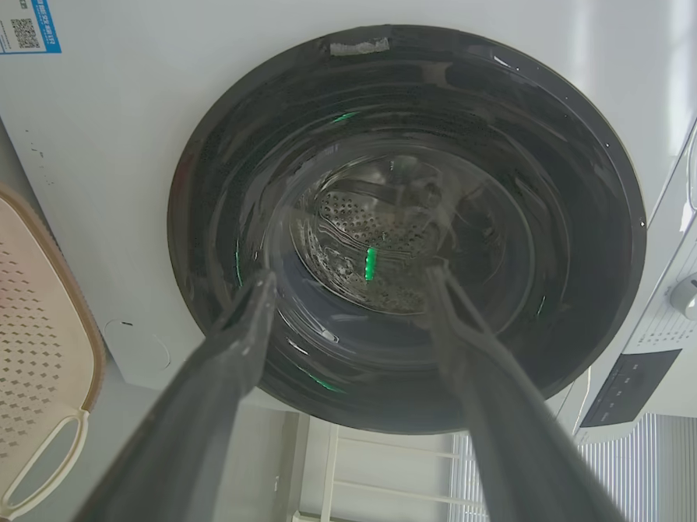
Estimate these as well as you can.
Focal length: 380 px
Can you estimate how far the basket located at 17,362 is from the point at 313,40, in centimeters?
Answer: 49.1cm
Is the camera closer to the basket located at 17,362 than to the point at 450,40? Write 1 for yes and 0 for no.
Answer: 0
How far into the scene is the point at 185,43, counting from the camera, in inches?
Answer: 14.1in
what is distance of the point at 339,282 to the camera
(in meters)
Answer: 0.534m
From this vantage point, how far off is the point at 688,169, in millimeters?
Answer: 350mm
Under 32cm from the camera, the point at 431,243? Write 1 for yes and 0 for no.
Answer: 0
